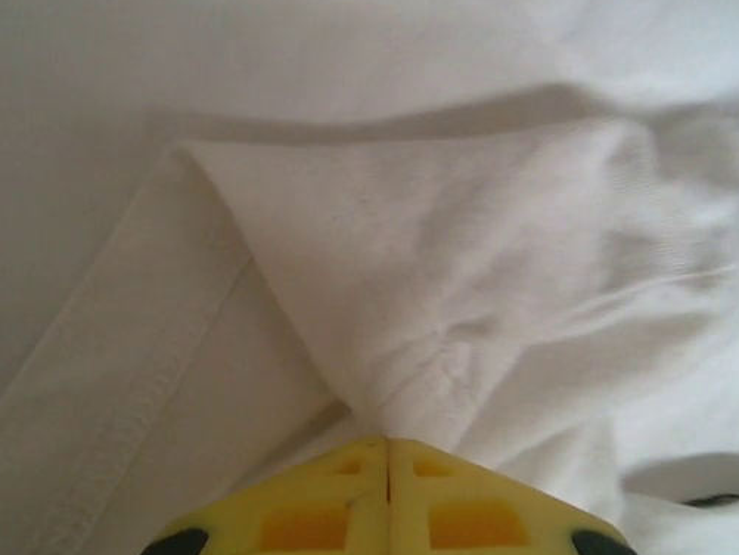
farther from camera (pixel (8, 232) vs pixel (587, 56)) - pixel (587, 56)
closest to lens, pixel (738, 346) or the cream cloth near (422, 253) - the cream cloth near (422, 253)
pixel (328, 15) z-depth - 0.109 meters
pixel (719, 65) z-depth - 0.135 meters
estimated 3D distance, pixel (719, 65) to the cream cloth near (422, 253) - 0.090 meters
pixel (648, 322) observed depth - 0.126 meters
